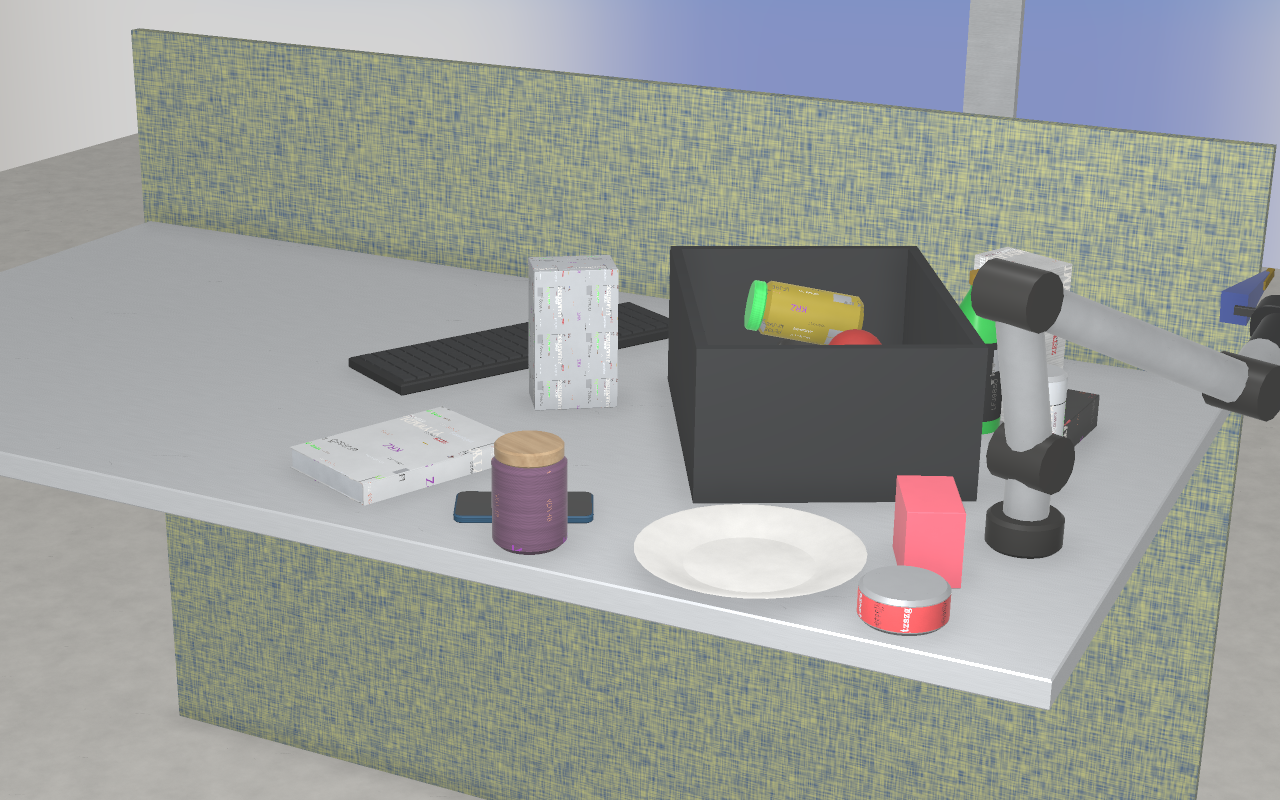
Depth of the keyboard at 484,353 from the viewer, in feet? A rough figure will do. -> 8 feet.
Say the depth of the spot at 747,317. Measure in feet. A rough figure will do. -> 8 feet.
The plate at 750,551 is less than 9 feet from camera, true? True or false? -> True.
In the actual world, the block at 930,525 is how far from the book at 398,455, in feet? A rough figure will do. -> 2 feet.
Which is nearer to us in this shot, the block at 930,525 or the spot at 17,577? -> The block at 930,525.
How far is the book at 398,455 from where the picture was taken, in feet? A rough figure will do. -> 7 feet.
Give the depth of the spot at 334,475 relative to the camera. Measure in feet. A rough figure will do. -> 7 feet.
